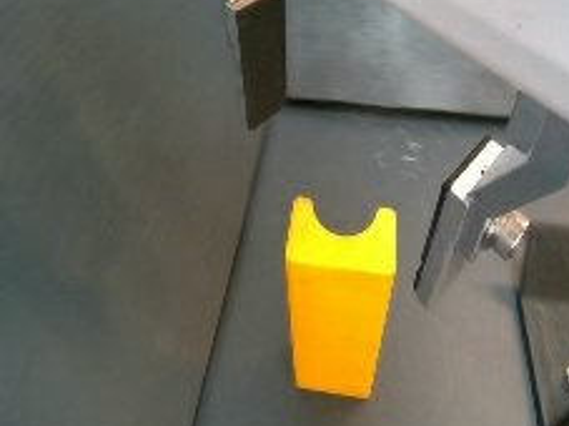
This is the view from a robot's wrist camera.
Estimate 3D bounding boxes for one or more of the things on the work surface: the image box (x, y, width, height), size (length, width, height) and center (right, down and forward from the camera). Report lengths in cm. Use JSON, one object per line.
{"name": "yellow block", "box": [286, 198, 110, 200], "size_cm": [4.7, 2.9, 10.1], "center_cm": [2.8, 4.9, 20.9]}

